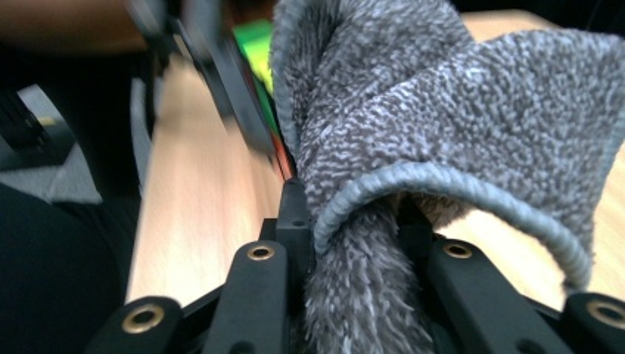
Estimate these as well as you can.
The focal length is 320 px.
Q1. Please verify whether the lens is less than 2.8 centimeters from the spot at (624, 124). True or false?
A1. false

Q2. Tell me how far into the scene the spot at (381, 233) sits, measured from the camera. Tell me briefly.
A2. Close to 7.3 centimeters.

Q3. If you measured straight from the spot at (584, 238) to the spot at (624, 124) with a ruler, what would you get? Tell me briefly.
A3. ~2.6 centimeters

